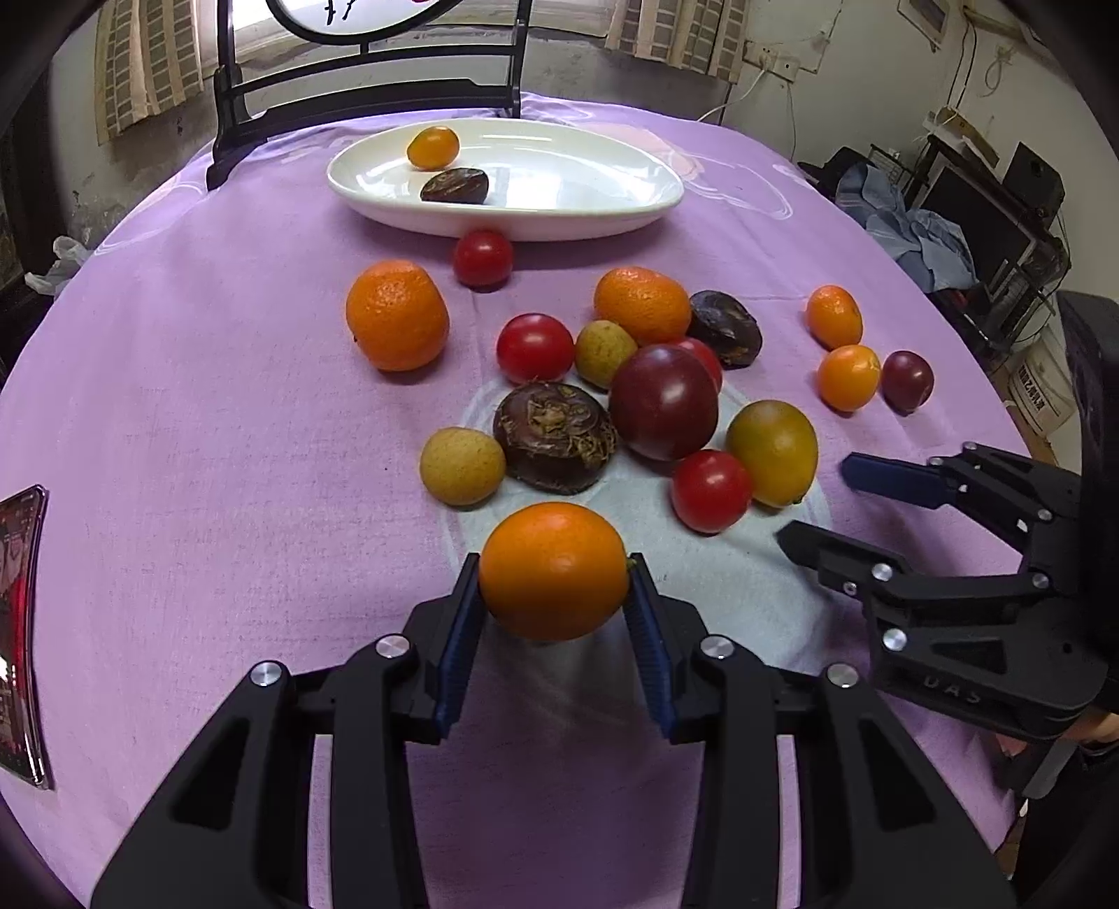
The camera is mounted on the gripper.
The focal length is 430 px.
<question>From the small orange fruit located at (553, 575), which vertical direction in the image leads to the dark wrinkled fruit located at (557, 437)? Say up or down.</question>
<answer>Up</answer>
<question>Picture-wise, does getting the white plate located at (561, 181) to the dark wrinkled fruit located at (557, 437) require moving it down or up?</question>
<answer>Down</answer>
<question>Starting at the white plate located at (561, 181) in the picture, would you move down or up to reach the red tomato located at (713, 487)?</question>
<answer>Down</answer>
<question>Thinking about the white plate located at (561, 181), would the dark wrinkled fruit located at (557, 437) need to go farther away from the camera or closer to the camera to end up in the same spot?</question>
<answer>Farther</answer>
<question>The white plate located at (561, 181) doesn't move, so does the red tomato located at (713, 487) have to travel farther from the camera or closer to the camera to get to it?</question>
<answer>Farther</answer>
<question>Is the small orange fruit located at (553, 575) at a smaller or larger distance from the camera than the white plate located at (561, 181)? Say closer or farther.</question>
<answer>Closer</answer>
